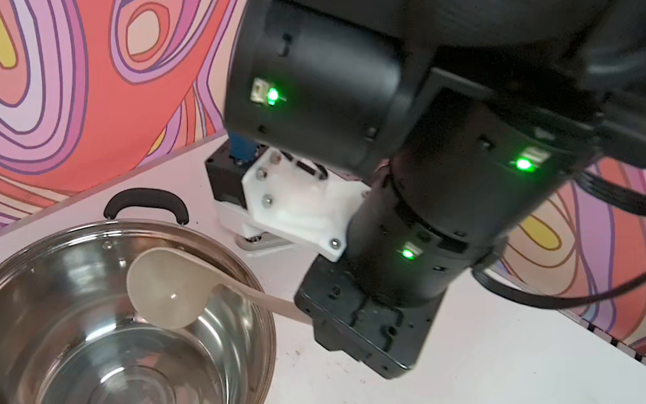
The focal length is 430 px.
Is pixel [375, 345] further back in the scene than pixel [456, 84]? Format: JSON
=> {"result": true}
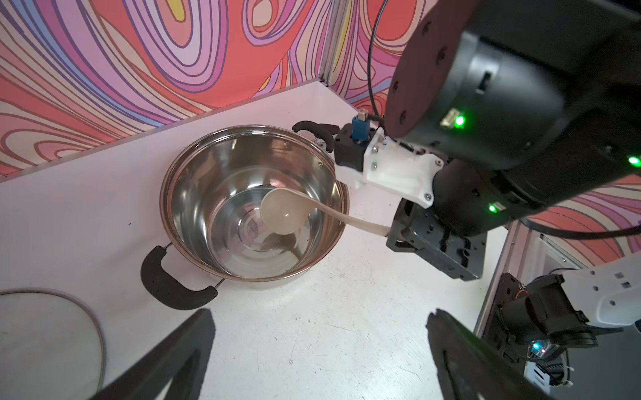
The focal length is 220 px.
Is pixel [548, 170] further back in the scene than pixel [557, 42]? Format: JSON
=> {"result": true}
